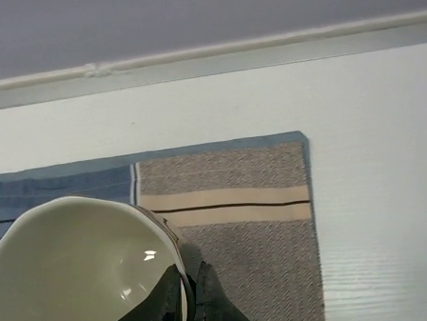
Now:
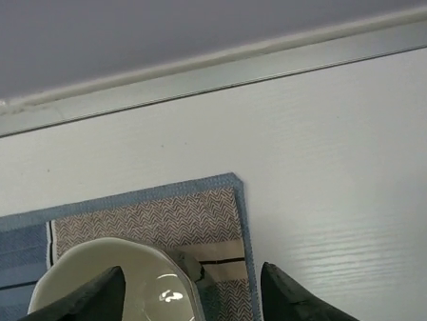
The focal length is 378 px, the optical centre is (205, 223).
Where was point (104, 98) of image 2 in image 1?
[185, 66]
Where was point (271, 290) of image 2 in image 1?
on the gripper
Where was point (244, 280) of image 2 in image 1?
[308, 220]
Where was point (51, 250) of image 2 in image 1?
[135, 187]
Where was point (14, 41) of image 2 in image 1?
[128, 4]
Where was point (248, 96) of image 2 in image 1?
[314, 70]
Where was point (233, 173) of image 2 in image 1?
[300, 132]
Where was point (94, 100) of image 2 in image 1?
[176, 67]
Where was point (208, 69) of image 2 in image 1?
[279, 46]
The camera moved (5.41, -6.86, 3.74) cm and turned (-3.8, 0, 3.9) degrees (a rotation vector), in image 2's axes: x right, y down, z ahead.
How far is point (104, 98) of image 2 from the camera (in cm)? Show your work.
Match in image 1: (185, 66)
Lens distortion: small
Corrected for the turn = (185, 66) rotated by (3.8, 0, -3.9) degrees = (173, 38)
Shift in x = 173 - 104 = 69 px
Pixels from centre = 173 - 205 = -32 px
Depth = (focal length * move right - pixels from centre * move ahead) / shift = (378 * 5.41 - (-32) * 3.74) / 69 = (2044.98 - (-119.68)) / 69 = 2164.66 / 69 = 31.4 cm
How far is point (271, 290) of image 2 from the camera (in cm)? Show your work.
Match in image 1: it moves with the camera, so can't triangulate
Estimated depth ≈ 13.1 cm
